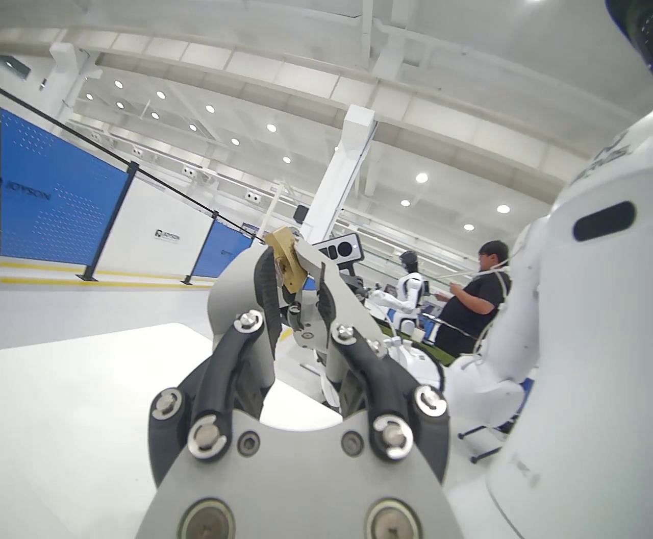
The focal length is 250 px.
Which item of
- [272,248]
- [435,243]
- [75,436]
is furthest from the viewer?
[435,243]

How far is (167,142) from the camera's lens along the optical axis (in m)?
7.16

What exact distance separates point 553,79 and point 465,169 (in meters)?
1.94

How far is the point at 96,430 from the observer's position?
0.31m

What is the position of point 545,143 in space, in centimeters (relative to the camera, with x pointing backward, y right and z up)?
(-418.9, 441.4, 240.0)

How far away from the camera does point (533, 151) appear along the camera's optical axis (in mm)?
4238

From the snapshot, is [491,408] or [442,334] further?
[442,334]

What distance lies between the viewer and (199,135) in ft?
23.58

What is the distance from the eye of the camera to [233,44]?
207.03 inches

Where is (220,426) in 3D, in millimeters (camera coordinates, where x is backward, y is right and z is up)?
(-71, -26, -46)

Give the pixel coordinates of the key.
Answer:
[279, 274]

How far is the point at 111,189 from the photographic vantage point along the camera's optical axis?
84.60 inches

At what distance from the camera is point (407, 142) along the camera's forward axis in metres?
5.21

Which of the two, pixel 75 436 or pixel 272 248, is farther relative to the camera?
pixel 75 436

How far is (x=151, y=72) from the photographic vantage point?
5814 mm

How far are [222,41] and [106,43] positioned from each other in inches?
122.74

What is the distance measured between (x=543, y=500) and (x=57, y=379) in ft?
2.19

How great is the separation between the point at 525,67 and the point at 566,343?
5.68 m
